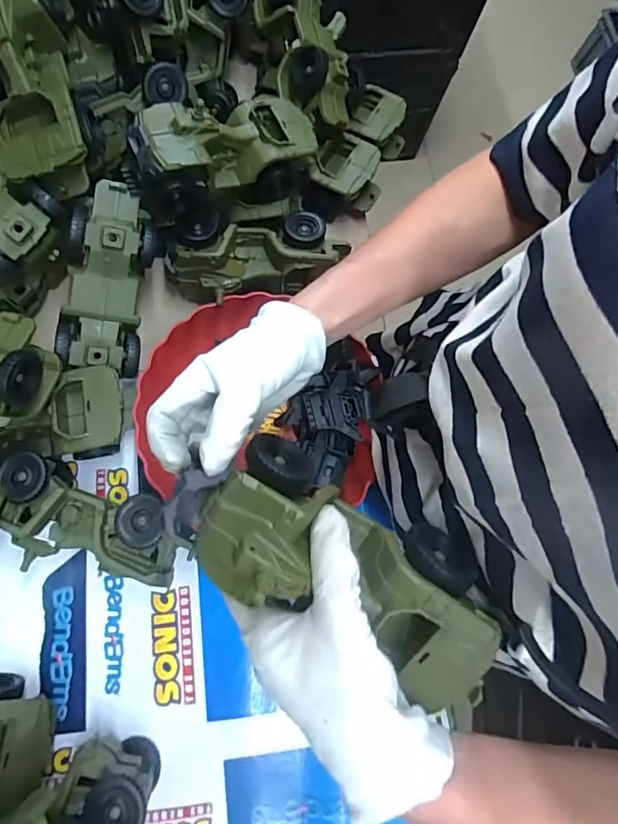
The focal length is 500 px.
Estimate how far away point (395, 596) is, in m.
0.267
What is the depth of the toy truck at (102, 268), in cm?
50.7
